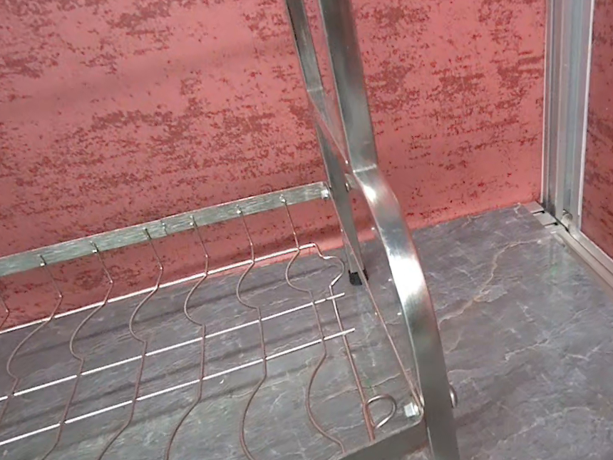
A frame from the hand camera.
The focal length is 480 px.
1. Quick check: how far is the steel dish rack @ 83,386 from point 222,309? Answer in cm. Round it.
11 centimetres
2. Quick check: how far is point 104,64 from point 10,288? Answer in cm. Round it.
22 centimetres
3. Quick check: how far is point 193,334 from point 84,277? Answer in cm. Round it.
15 centimetres
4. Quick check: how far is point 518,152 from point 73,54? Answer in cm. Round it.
39 centimetres
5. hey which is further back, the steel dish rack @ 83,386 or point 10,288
point 10,288
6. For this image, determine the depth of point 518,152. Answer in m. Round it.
0.49 metres
